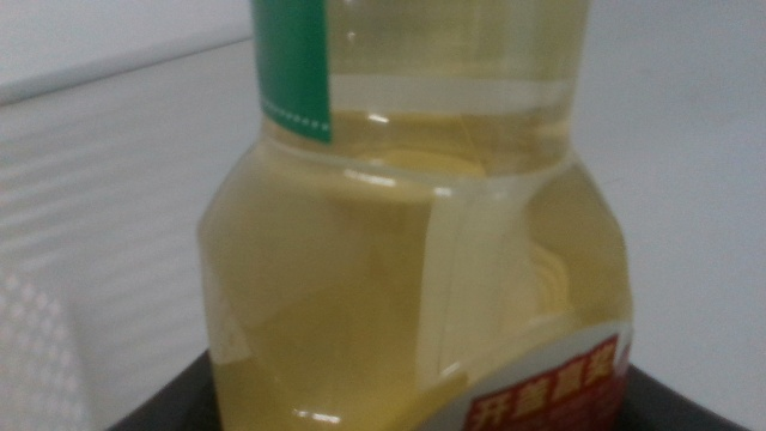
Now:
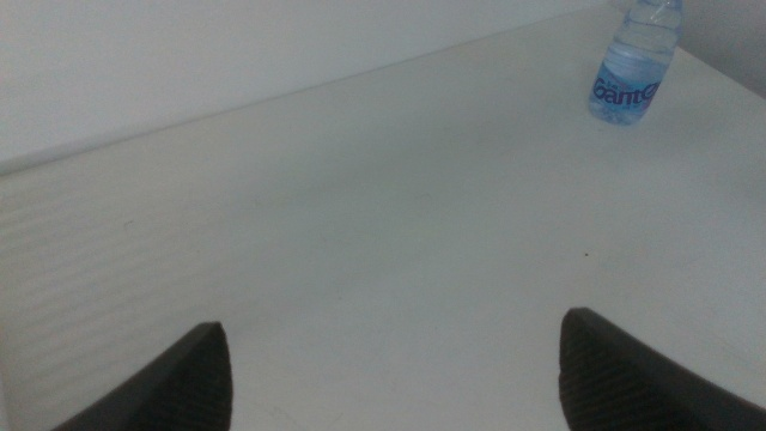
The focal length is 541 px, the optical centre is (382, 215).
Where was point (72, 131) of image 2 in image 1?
[159, 36]
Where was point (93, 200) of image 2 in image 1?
[190, 137]
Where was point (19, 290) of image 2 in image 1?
[108, 263]
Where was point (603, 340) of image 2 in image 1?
on the gripper
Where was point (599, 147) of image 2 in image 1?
out of view
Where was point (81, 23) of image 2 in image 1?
out of view
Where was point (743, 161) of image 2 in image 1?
out of view
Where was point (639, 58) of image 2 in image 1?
out of view
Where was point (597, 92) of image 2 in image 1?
out of view
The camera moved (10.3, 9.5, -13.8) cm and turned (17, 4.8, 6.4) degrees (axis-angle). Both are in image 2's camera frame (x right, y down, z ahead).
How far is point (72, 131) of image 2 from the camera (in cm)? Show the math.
In image 1: (159, 36)
Lens distortion: small
Without the rotation = (159, 36) rotated by (-17, -4.8, -6.4) degrees = (106, 227)
Parallax in y = 227 - 131 = 96 px
Pixels from centre = 227 - 215 = 12 px
Depth = (focal length × move down - pixels from centre × move ahead) / parallax = (541 × 9.5 - 12 × (-13.8)) / 96 = (5139.5 - (-165.6)) / 96 = 5305.1 / 96 = 55.3 cm
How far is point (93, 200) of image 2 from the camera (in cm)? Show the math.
In image 1: (190, 137)
Lens distortion: small
Without the rotation = (190, 137) rotated by (-17, -4.8, -6.4) degrees = (137, 324)
Parallax in y = 324 - 200 = 124 px
Pixels from centre = 324 - 215 = 109 px
Depth = (focal length × move down - pixels from centre × move ahead) / parallax = (541 × 9.5 - 109 × (-13.8)) / 124 = (5139.5 - (-1504.2)) / 124 = 6643.7 / 124 = 53.6 cm
